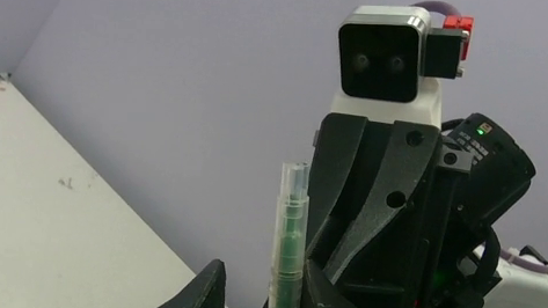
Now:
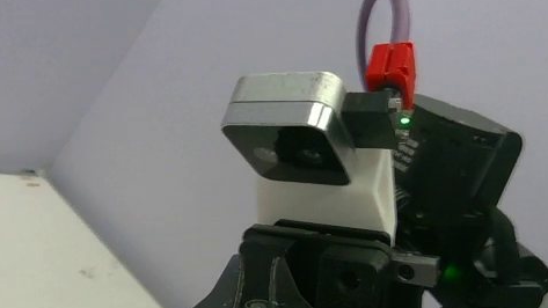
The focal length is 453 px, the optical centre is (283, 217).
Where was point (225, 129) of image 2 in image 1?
moved
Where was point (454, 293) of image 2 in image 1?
moved
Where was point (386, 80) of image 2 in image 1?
moved
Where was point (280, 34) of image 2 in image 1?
out of view
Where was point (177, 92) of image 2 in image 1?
out of view
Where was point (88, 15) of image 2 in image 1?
out of view
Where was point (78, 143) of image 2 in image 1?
[44, 44]
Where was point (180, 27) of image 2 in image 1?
out of view
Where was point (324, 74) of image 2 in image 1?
moved
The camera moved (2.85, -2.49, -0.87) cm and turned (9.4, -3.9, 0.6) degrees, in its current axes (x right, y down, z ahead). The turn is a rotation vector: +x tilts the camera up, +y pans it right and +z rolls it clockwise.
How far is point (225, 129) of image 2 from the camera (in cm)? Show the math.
Same point in image 1: it moved, so can't triangulate
Estimated depth ≈ 15.9 cm
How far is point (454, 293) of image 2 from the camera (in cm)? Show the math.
Same point in image 1: it moved, so can't triangulate
Estimated depth ≈ 27.1 cm
